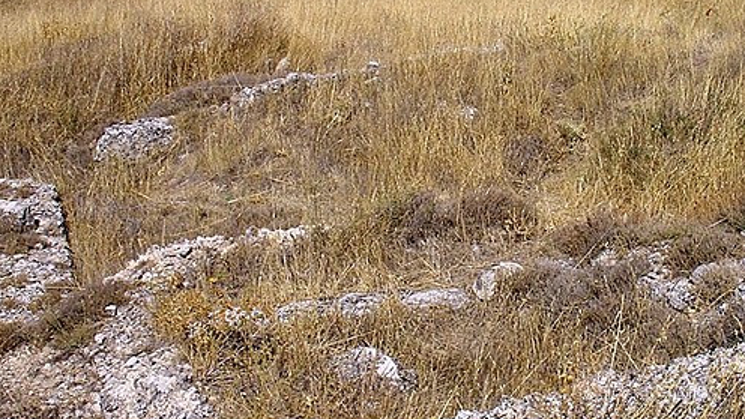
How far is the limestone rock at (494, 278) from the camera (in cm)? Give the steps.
Edge pixels: (475, 297), (516, 262)
Physical span ≈ 31.8 cm
Span in the image = √((516 - 475)² + (297 - 262)²) = 54 px
Focal length ≈ 840 px
Depth = focal length × physical span / span in the image = 840 × 31.8 / 54 = 494.7 cm
